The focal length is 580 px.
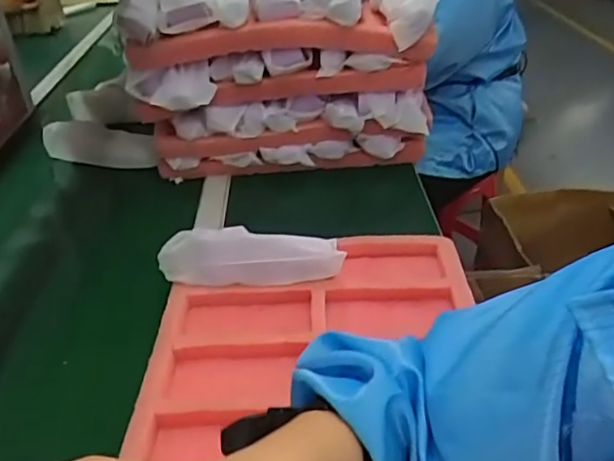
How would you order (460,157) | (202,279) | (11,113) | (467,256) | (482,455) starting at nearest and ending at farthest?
(482,455), (202,279), (11,113), (460,157), (467,256)

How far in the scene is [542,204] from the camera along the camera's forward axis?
1453mm

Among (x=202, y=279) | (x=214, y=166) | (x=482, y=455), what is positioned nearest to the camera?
(x=482, y=455)

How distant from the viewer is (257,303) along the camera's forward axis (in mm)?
647

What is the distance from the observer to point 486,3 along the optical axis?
4.362 feet

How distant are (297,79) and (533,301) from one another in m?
0.587

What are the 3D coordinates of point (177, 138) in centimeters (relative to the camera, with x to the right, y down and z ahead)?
(-19.4, -13.8, 86.7)

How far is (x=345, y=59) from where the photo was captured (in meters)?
0.824

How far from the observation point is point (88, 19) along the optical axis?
6.306 feet

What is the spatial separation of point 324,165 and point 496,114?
0.683m

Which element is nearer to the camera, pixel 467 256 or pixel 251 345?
pixel 251 345

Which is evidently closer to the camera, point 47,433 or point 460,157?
point 47,433

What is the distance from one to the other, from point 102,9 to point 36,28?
0.880 ft

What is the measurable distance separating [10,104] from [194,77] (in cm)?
52.5

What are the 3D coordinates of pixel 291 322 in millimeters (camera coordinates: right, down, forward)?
(-17, 99, 619)

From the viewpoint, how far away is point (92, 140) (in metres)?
0.970

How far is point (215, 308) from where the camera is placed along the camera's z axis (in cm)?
64.4

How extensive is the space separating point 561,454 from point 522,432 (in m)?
0.023

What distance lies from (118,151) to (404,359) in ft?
2.393

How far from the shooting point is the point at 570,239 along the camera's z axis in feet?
4.929

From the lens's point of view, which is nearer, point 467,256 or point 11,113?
point 11,113

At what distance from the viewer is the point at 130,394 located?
62.4 centimetres

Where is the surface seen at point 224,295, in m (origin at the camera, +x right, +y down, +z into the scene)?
(-0.092, 0.073, 0.647)
